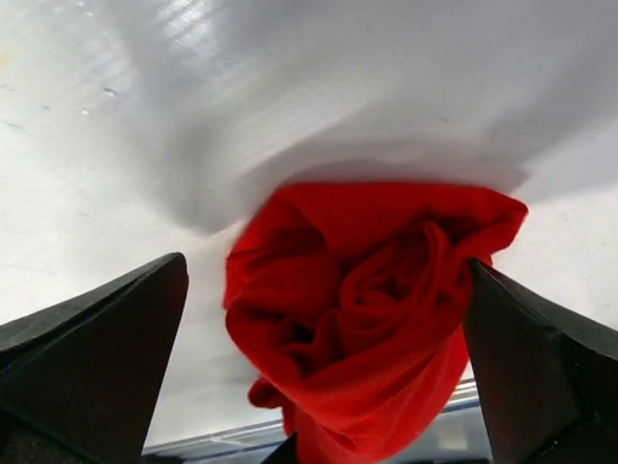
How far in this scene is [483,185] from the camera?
0.467 feet

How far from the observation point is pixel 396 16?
0.302 ft

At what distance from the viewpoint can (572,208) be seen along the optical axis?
156 millimetres

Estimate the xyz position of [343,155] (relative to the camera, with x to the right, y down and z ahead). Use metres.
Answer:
(0.009, -0.021, 0.128)

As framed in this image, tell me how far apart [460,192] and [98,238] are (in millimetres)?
117

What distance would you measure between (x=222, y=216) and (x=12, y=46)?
0.236 ft

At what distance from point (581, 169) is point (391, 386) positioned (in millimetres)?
87

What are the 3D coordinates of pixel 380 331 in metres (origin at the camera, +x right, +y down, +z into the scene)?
(0.021, 0.029, 0.138)

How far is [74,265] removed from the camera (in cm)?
17.4

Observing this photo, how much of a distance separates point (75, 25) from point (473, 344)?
0.401 feet

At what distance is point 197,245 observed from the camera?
0.545ft

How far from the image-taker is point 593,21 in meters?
0.094

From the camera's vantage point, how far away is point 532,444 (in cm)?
9.2

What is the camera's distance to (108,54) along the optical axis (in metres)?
0.099

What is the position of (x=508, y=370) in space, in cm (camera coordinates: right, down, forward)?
(4.5, 3.1, 10.5)

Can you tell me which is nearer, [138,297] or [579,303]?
[138,297]

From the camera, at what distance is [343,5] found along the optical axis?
0.090 m

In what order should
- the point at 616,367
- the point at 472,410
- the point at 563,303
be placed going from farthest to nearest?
the point at 472,410
the point at 563,303
the point at 616,367

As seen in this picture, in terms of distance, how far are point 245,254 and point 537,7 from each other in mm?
109

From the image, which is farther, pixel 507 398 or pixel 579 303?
pixel 579 303

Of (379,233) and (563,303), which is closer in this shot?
(379,233)

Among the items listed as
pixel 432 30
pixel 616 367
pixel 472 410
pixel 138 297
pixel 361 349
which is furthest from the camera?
pixel 472 410

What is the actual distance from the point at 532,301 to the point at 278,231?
7.7 cm
